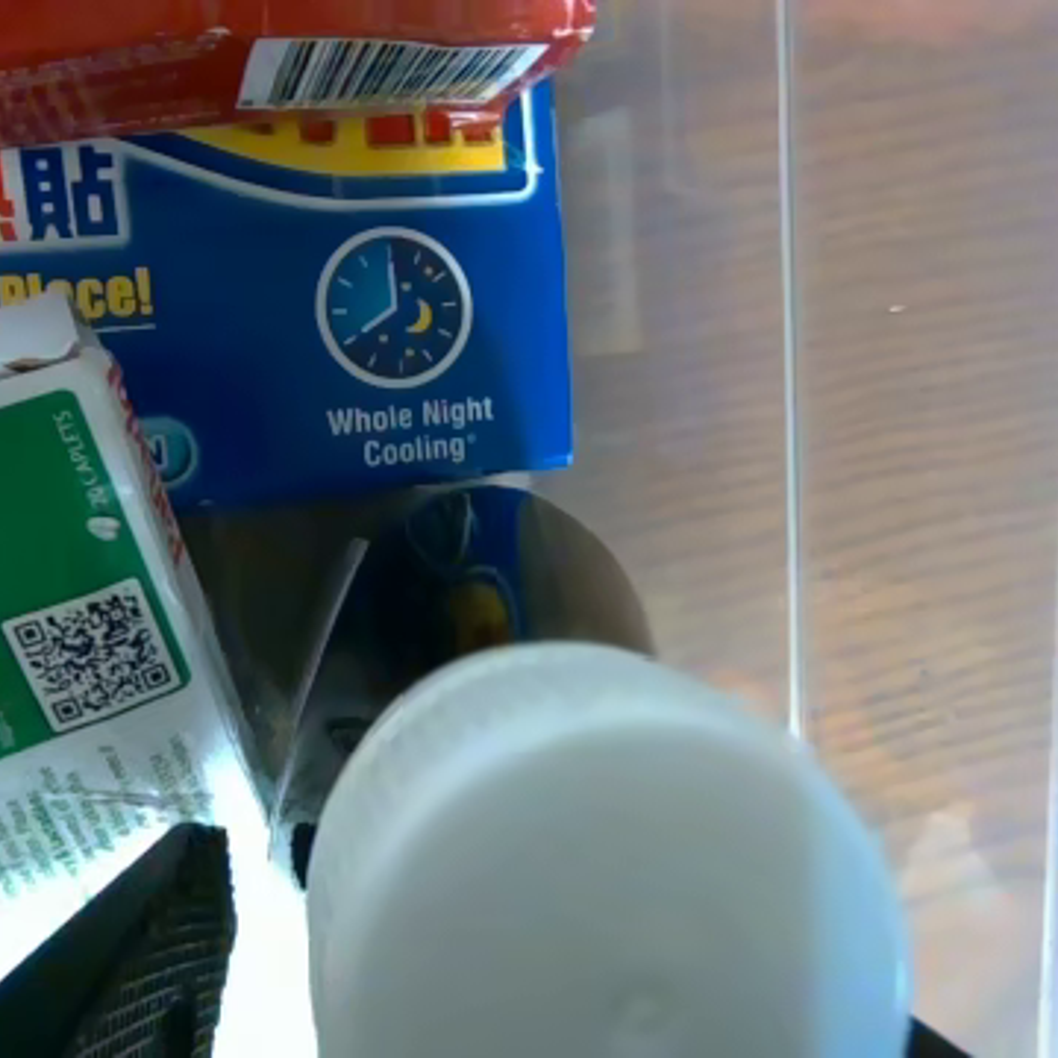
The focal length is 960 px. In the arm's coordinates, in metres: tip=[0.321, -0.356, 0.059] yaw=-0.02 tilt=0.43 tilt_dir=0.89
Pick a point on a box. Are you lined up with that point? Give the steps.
Box: at (307, 265)
Spot straight below the gripper: (293, 684)
Gap right in the image ≈ -0.002 m
Gap up in the image ≈ 0.064 m
Image right, in the arm's axes = (cos(yaw), sin(yaw)) = (cos(-0.02), sin(-0.02)) = (1.000, -0.020)
Image up, in the arm's axes = (-sin(yaw), cos(yaw)) = (0.020, 1.000)
Move = gap right × image right + gap up × image up = -0.002 × (1.000, -0.020) + 0.064 × (0.020, 1.000) = (-0.001, 0.064) m
Target = tip + move = (0.321, -0.356) + (-0.001, 0.064) = (0.320, -0.292) m
Length of the move = √((-0.001)² + 0.064²) = 0.064 m
Lined up (within 0.02 m)? 0.064 ≥ 0.02, so no
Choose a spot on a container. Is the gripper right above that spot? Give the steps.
Container: at (856, 166)
Spot straight below the gripper: (293, 684)
Gap right in the image ≈ 0.104 m
Gap up in the image ≈ 0.091 m
Image right, in the arm's axes = (cos(yaw), sin(yaw)) = (cos(-0.02), sin(-0.02)) = (1.000, -0.020)
Image up, in the arm's axes = (-sin(yaw), cos(yaw)) = (0.020, 1.000)
Move = gap right × image right + gap up × image up = 0.104 × (1.000, -0.020) + 0.091 × (0.020, 1.000) = (0.106, 0.089) m
Target = tip + move = (0.321, -0.356) + (0.106, 0.089) = (0.427, -0.267) m
Length of the move = √(0.106² + 0.089²) = 0.138 m
Lined up (within 0.02 m)? 0.138 ≥ 0.02, so no
